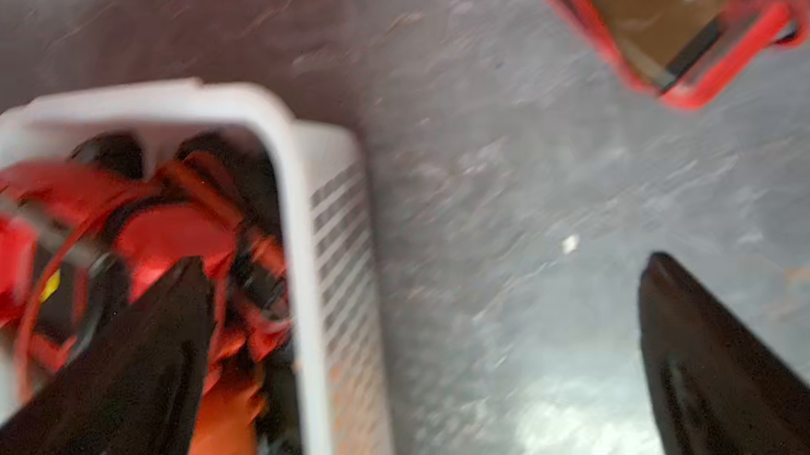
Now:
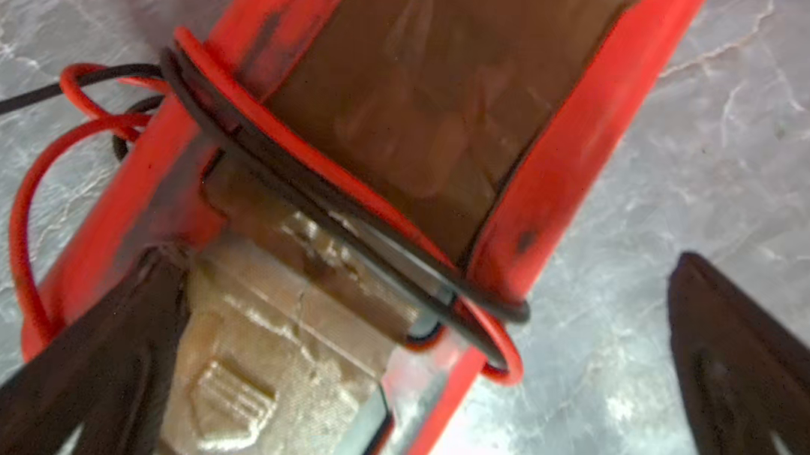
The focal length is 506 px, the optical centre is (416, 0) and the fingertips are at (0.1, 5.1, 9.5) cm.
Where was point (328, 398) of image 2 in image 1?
[691, 12]
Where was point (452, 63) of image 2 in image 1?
out of view
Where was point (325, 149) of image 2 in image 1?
out of view
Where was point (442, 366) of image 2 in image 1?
[760, 9]
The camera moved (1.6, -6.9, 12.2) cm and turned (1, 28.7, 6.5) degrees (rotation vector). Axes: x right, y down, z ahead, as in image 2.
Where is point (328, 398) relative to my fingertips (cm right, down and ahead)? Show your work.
In image 1: (691, 12)
Lens distortion: small
Corrected for the turn = (691, 12) rotated by (-1, -28.7, -6.5) degrees = (415, 5)
Parallax in y = 5 − 398 = -393 px
Pixels from centre = 5 − 0 = 5 px
Depth = (focal length × move down − pixels from centre × move ahead) ÷ parallax = (506 × (-6.9) − 5 × 12.2) ÷ (-393) = (-3491.4 − 61) ÷ (-393) = -3552.4 ÷ (-393) = 9.0 cm
Right of the camera ≈ -1.6 cm
Down from the camera ≈ 6.6 cm
From the fingertips = (right, down, depth) − fingertips = (-1.6, 6.6, 9.0) − (0.1, 5.1, 9.5) = (-1.7, 1.5, -0.5) cm
Would the fingertips close on that exact spot? maybe
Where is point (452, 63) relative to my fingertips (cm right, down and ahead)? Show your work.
In image 1: out of view, so can't triangulate
Depth ≈ 9.9 cm
Right of the camera = (x − centre x) × depth ÷ focal length = (452 − 416) × 9.9 ÷ 506 = 0.7 cm
Down from the camera = (y − centre y) × depth ÷ focal length = (63 − 0) × 9.9 ÷ 506 = 1.2 cm
From the fingertips = (right, down, depth) − fingertips = (0.7, 1.2, 9.9) − (0.1, 5.1, 9.5) = (0.6, -3.9, 0.4) cm
Would the fingertips close on that exact spot? no
